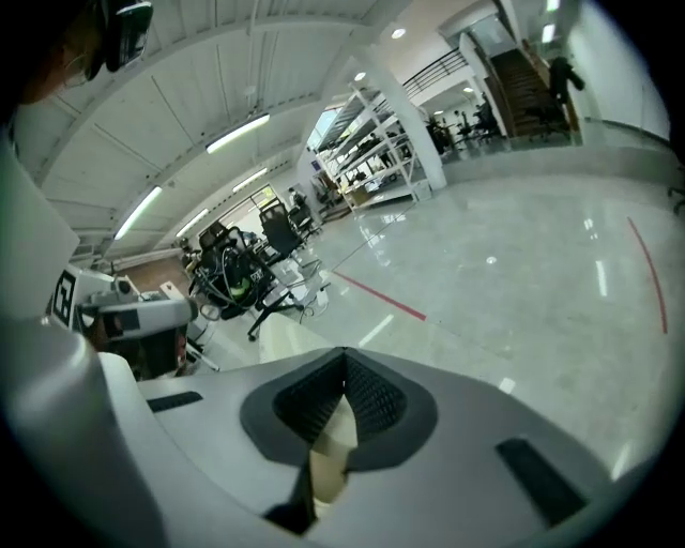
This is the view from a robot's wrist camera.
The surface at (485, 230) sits 94 cm from the camera.
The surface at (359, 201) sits 350 cm from the camera.
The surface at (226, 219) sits 419 cm from the camera.
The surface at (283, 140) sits 355 cm from the camera.
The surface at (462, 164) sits 174 cm from the camera.
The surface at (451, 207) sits 151 cm from the camera.
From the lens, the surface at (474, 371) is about 42 cm away.
